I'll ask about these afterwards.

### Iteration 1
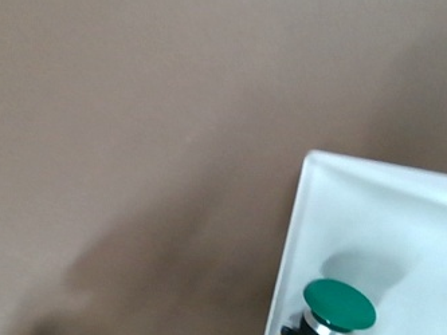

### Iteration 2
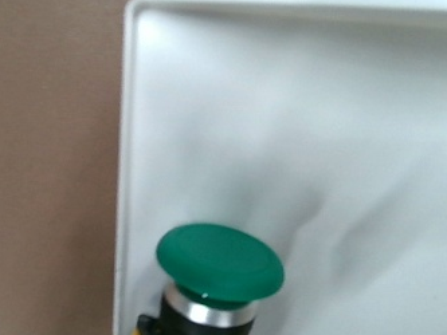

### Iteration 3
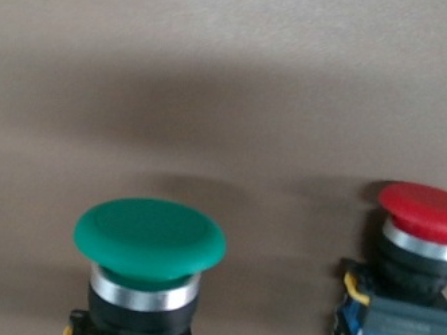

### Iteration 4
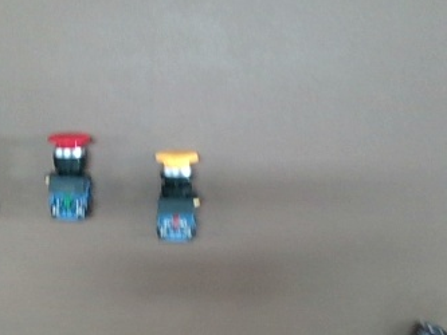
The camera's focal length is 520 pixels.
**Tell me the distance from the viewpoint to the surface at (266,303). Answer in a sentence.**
I'd say 506 mm.

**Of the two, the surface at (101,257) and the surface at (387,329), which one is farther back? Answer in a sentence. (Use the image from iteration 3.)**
It's the surface at (387,329).

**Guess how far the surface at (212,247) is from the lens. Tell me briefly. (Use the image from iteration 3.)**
Roughly 134 mm from the viewpoint.

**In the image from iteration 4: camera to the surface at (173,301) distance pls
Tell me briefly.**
Close to 503 mm.

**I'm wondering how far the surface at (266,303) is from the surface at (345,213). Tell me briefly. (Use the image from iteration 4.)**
Estimated: 115 mm.

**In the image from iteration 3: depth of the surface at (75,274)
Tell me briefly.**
Somewhere near 227 mm.

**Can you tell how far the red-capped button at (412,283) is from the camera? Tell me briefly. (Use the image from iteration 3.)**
Close to 199 mm.

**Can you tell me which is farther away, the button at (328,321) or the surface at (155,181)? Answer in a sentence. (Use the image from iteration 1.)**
The surface at (155,181) is more distant.

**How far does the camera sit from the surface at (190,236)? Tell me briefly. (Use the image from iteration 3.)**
Roughly 136 mm from the viewpoint.

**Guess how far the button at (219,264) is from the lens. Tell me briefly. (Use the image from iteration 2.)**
153 mm or so.

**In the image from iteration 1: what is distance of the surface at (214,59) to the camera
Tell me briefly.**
About 349 mm from the camera.

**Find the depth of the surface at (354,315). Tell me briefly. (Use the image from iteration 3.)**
Estimated at 207 mm.

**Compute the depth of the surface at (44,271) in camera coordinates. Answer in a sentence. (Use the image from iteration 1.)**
It's 411 mm away.

